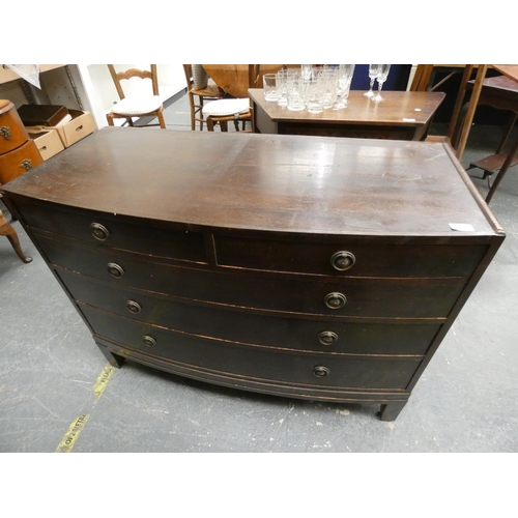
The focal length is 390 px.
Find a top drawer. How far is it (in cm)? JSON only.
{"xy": [349, 257], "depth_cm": 83.6}
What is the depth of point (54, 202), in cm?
93.2
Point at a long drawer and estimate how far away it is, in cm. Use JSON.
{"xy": [258, 287], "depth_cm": 94.0}
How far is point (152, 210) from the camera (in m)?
0.89
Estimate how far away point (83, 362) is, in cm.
148.6
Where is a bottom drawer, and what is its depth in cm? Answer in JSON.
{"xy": [256, 357], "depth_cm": 112.3}
